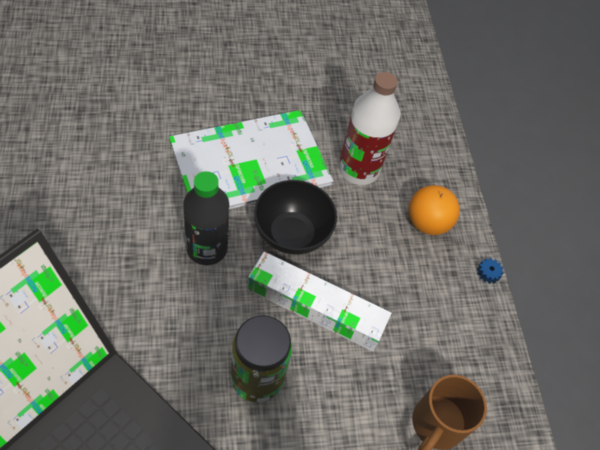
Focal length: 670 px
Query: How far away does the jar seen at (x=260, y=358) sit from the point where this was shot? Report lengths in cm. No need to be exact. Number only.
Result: 74
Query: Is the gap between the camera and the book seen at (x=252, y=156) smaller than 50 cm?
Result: no
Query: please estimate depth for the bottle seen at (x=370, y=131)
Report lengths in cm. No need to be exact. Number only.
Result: 92
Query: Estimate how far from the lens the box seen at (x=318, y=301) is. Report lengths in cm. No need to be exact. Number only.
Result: 87
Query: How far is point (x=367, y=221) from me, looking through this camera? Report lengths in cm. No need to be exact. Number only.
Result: 99
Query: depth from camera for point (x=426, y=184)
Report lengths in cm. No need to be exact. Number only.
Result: 104
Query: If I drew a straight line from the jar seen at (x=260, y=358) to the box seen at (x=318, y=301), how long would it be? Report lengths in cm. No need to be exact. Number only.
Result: 16
